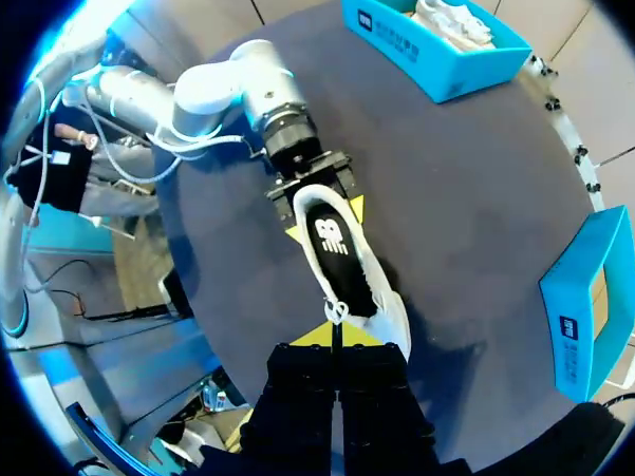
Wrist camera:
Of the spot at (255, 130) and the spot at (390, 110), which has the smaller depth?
The spot at (255, 130) is closer.
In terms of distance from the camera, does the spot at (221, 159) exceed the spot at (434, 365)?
yep
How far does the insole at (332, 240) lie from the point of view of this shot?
Estimated at 31.1cm.
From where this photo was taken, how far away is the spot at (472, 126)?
It's 31.5cm away.
